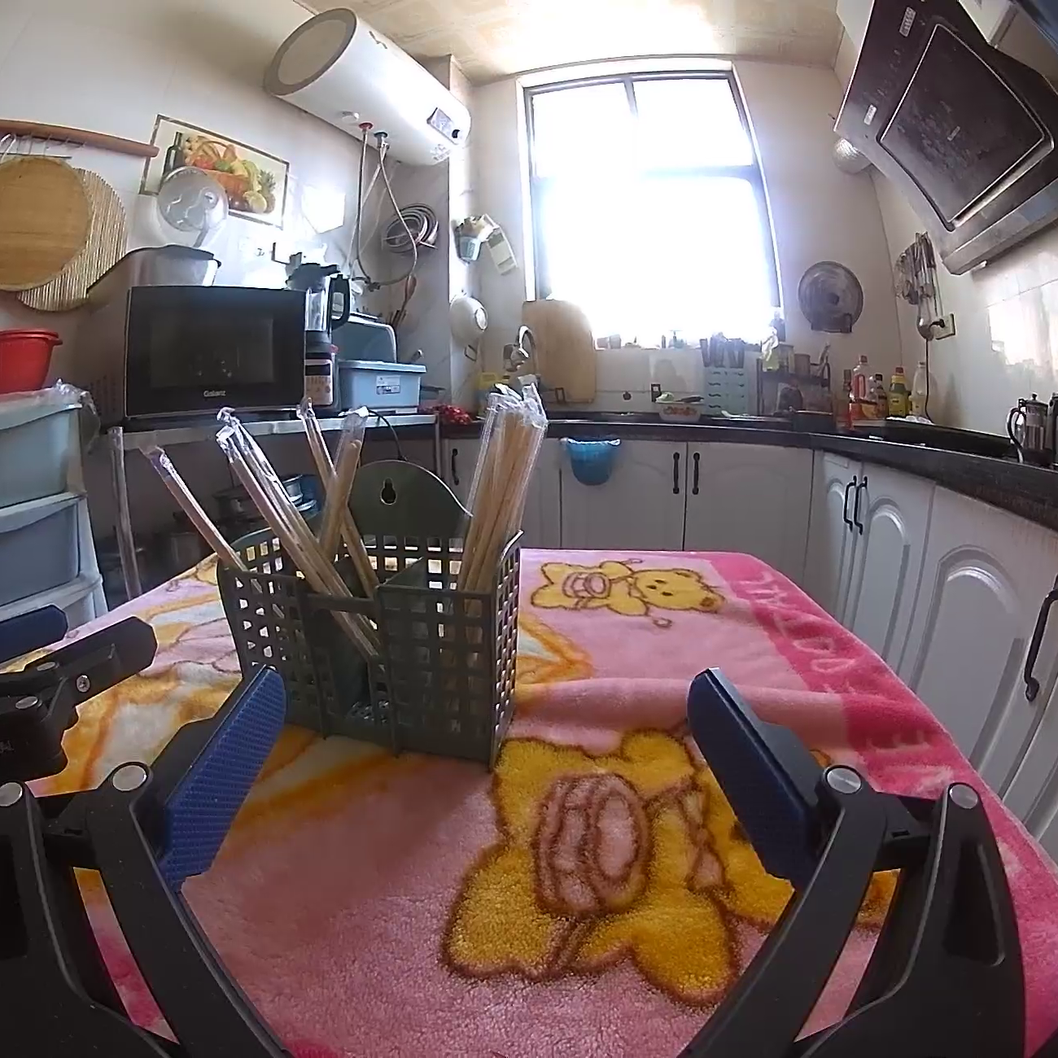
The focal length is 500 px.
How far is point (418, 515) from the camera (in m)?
0.312
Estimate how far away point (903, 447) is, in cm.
59.9
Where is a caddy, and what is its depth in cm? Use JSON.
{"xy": [382, 644], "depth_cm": 25.6}
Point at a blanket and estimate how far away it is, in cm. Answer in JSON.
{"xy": [573, 855], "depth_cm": 19.0}
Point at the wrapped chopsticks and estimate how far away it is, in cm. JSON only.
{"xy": [504, 489], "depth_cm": 28.4}
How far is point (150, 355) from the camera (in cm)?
72.9
